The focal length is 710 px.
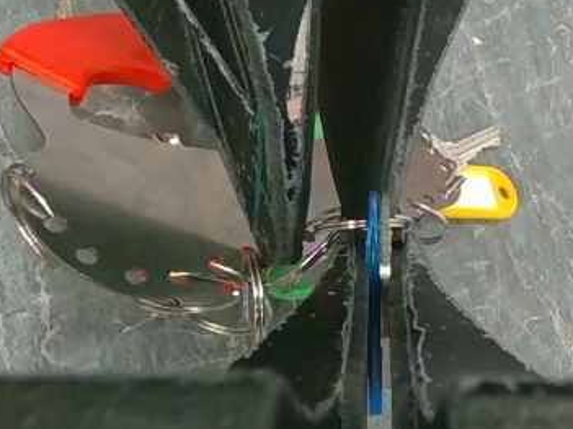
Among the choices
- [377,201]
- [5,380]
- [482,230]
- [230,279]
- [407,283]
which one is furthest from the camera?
[482,230]

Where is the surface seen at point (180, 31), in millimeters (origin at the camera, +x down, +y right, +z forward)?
(-38, -21, 149)

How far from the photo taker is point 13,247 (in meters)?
0.196

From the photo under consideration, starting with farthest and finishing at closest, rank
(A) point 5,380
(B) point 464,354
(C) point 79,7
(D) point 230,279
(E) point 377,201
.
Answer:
(C) point 79,7 → (D) point 230,279 → (E) point 377,201 → (B) point 464,354 → (A) point 5,380

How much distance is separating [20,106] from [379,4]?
0.119m

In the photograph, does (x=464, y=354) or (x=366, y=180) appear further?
(x=366, y=180)

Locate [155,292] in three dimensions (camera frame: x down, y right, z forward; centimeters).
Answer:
(1.8, -3.0, 17.6)

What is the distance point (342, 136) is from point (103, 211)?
2.74 inches

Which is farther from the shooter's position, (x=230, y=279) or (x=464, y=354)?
(x=230, y=279)

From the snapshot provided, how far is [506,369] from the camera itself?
0.256ft

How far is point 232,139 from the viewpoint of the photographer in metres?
0.144

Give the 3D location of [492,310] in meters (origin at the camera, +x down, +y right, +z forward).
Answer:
(0.036, 0.078, 0.260)

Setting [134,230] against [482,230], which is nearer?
[134,230]

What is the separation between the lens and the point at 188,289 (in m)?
0.176

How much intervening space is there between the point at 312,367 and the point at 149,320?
0.432ft

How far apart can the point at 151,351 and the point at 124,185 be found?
0.049m

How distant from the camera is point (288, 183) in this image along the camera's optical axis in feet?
0.437

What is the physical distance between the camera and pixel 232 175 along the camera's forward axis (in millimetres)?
152

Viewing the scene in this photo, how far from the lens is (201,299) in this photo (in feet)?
0.578

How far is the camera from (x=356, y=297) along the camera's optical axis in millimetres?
106

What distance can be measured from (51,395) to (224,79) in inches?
4.22

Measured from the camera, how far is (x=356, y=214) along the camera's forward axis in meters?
0.145
